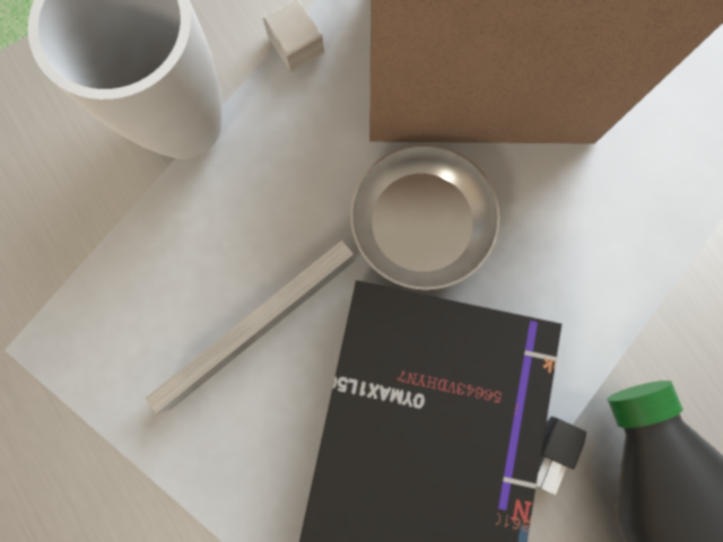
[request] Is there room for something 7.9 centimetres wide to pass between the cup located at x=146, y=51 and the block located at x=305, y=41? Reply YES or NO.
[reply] NO
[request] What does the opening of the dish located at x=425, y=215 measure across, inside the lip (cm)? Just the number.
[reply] 7.6
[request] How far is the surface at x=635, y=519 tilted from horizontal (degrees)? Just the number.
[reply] 72
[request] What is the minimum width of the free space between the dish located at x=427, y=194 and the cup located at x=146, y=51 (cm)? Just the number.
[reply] 8.0
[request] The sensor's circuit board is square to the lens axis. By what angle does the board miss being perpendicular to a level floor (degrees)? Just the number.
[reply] 81
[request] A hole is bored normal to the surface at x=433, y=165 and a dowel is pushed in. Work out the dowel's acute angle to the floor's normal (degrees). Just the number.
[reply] 45
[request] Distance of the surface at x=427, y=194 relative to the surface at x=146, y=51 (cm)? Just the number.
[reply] 16.4
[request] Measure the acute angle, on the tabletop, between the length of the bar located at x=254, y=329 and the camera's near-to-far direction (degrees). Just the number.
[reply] 52
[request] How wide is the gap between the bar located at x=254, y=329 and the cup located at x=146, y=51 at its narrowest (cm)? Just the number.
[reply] 8.6
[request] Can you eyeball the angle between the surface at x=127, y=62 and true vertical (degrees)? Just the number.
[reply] 8
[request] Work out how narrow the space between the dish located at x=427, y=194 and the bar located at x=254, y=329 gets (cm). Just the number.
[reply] 0.4
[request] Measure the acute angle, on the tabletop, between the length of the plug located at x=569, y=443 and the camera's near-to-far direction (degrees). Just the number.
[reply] 26
